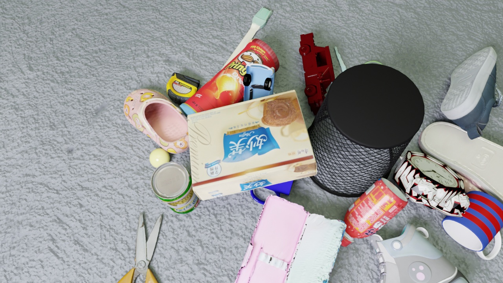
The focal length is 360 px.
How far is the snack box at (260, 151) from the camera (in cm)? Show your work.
Edge pixels: (190, 159), (308, 132)
Physical size across the view ≈ 21.2 cm
Size in the image = √((308 - 190)² + (159 - 132)²) = 121 px
Depth = focal length · physical size / size in the image = 360 · 21.2 / 121 = 63.1 cm
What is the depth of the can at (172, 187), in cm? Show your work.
Edge pixels: (163, 164), (187, 213)
Physical size across the view ≈ 9.9 cm
Size in the image = √((187 - 163)² + (213 - 164)²) = 55 px
Depth = focal length · physical size / size in the image = 360 · 9.9 / 55 = 64.8 cm
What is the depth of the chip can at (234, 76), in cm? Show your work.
Edge pixels: (187, 115), (266, 43)
Physical size across the view ≈ 22.3 cm
Size in the image = √((266 - 187)² + (115 - 43)²) = 107 px
Depth = focal length · physical size / size in the image = 360 · 22.3 / 107 = 75.0 cm
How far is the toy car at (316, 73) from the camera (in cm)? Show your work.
Edge pixels: (306, 34), (315, 115)
Physical size across the view ≈ 17.1 cm
Size in the image = √((315 - 306)² + (115 - 34)²) = 81 px
Depth = focal length · physical size / size in the image = 360 · 17.1 / 81 = 76.0 cm
